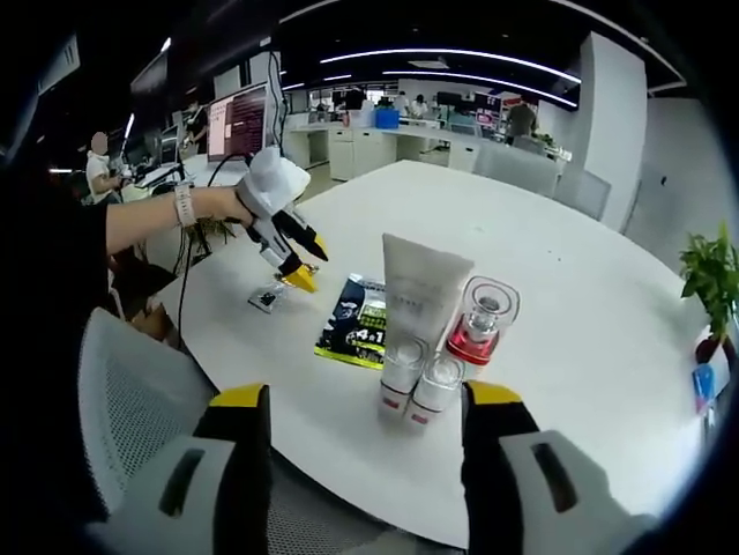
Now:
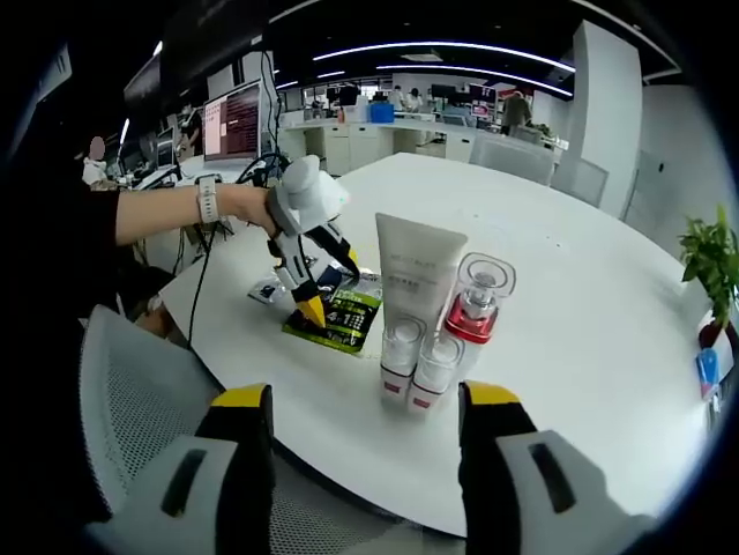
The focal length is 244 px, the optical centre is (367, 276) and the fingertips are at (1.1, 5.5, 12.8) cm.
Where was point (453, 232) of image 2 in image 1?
[459, 257]
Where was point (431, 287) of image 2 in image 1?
[434, 309]
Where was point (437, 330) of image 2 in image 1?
[438, 350]
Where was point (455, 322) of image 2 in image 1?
[457, 343]
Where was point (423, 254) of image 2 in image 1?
[428, 277]
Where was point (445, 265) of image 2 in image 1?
[450, 288]
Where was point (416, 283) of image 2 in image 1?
[419, 305]
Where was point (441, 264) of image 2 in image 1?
[446, 287]
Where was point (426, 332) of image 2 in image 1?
[428, 353]
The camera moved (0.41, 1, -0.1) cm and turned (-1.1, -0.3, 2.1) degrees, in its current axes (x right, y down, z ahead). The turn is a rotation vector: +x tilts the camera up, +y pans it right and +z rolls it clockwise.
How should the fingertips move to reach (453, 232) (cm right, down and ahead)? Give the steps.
Match in image 1: (459, 257)
Lens distortion: small
Without the rotation = (459, 257) rotated by (1.1, 0.3, -2.1) degrees = (460, 249)
Parallax in y = 249 − 232 = 17 px
Pixels from centre = 249 − 276 = -27 px
Depth = (focal length × move down − pixels from centre × move ahead) ÷ parallax = (244 × 1 − (-27) × (-0.1)) ÷ 17 = (244 − 2.7) ÷ 17 = 241.3 ÷ 17 = 14.2 cm
Right of the camera ≈ 5.3 cm
Down from the camera ≈ -2.7 cm
Offset = (right, down, depth) − fingertips = (5.3, -2.7, 14.2) − (1.1, 5.5, 12.8) = (4.2, -8.2, 1.4) cm
Between the fingers? no
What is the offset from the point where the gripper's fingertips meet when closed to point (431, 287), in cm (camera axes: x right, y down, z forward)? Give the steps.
Match in image 1: (434, 309)
Lens distortion: small
Without the rotation = (434, 309) rotated by (1.1, 0.3, -2.1) degrees = (436, 302)
Parallax in y = 302 − 287 = 15 px
Pixels from centre = 302 − 276 = 26 px
Depth = (focal length × move down − pixels from centre × move ahead) ÷ parallax = (244 × 1 − 26 × (-0.1)) ÷ 15 = (244 − (-2.6)) ÷ 15 = 246.6 ÷ 15 = 16.4 cm
Right of the camera = (x − centre x) × depth ÷ focal length = (431 − 367) × 16.4 ÷ 244 = 4.3 cm
Down from the camera = (y − centre y) × depth ÷ focal length = (287 − 276) × 16.4 ÷ 244 = 0.7 cm
Offset = (right, down, depth) − fingertips = (4.3, 0.7, 16.4) − (1.1, 5.5, 12.8) = (3.2, -4.8, 3.6) cm
Between the fingers? no
